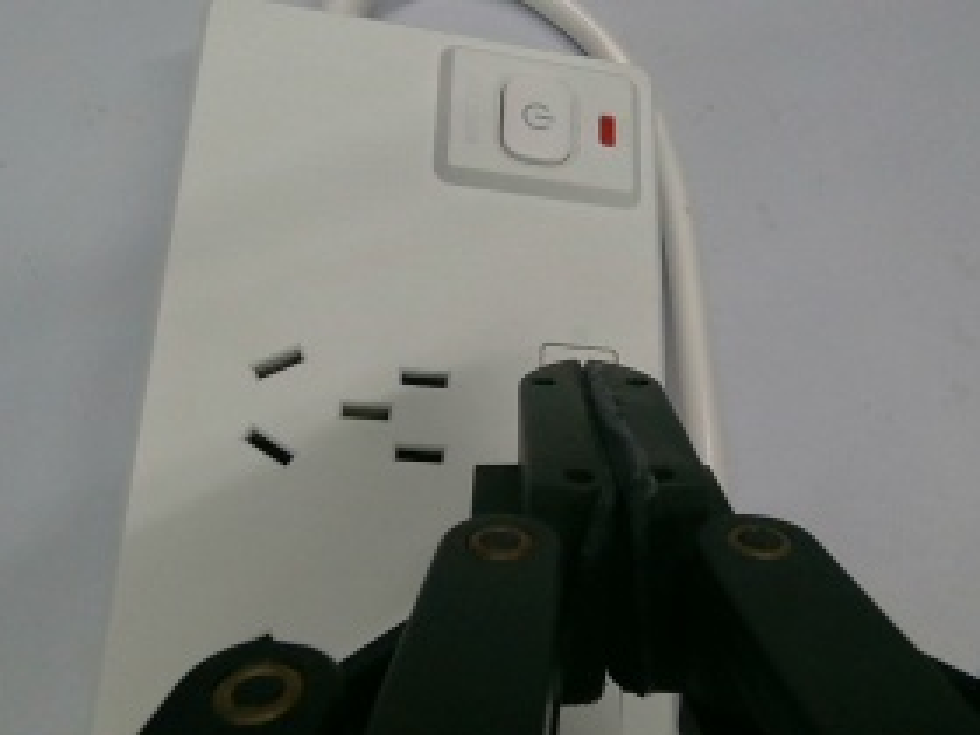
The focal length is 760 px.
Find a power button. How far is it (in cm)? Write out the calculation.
Location: (540, 124)
Edges: (502, 120), (572, 120)
Size in the image = 572 - 502 = 70 px
True size ≈ 1.3 cm
Distance from the camera = focal length × true size / size in the image = 760 × 1.3 / 70 = 14.1 cm
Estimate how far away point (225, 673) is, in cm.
6.1
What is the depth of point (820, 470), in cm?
16.2
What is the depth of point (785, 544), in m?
0.075
